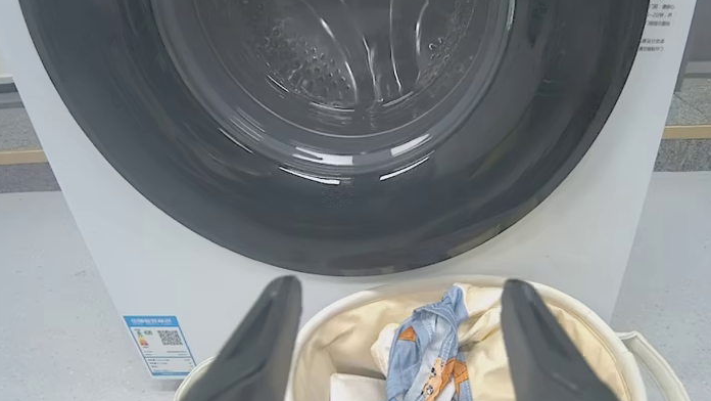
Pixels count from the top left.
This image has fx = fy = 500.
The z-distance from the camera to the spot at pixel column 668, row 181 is 112.7 centimetres.
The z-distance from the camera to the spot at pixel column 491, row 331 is 45.7 centimetres.
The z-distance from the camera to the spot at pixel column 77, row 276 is 103.7 centimetres.
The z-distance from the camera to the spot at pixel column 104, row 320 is 90.2 centimetres.
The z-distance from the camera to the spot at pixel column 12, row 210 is 133.4 centimetres.
